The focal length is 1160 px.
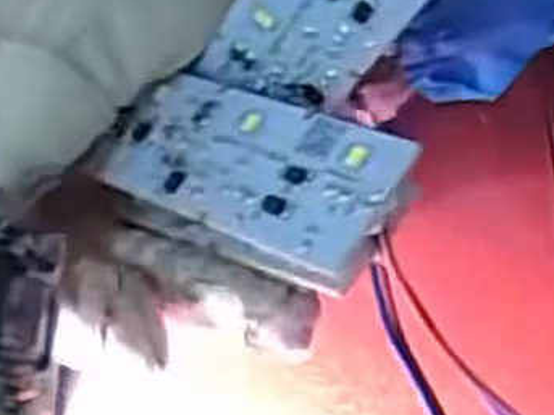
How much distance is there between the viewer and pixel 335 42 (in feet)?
0.626

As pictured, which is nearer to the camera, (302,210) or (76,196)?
(302,210)

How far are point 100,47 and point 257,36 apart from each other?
27 millimetres

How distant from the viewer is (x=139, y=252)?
20.2cm

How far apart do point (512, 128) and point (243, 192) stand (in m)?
0.131

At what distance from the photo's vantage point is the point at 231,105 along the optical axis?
0.200 metres

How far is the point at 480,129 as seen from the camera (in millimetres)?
298

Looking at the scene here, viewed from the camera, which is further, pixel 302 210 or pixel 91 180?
pixel 91 180

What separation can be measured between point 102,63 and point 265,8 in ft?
0.098

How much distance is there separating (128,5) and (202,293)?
52 mm

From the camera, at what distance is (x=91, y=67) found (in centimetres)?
19.9

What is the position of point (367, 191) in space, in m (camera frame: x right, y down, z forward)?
(0.013, -0.002, 0.173)

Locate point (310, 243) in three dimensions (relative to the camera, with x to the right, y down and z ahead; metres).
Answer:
(0.005, 0.005, 0.173)

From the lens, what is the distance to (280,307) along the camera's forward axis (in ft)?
0.613

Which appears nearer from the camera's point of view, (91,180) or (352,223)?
(352,223)

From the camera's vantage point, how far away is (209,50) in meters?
0.208

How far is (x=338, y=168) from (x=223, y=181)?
21 millimetres

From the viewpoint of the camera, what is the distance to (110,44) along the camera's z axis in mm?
201

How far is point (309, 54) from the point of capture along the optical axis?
0.643 ft

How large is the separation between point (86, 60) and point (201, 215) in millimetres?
34

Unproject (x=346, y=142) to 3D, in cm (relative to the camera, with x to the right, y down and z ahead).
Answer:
(1.1, -1.0, 17.9)
